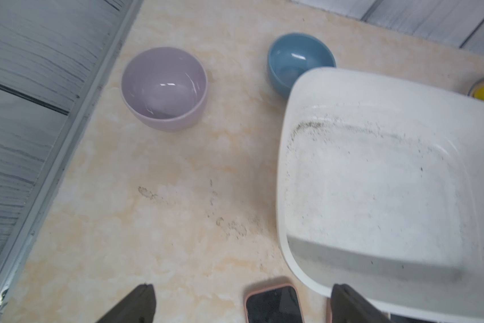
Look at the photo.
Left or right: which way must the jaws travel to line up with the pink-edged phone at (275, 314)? Right.
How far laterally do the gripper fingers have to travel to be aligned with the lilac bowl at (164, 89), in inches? Left: 4.6 inches.
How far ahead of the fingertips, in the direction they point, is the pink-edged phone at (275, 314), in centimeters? ~8.5 centimeters.
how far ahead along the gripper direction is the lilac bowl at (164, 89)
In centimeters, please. ~27.7 centimeters.
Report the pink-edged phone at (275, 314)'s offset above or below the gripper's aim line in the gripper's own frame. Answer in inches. Down: 6.8 inches.
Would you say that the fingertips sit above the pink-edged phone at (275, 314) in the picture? Yes.
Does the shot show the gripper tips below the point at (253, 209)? Yes.
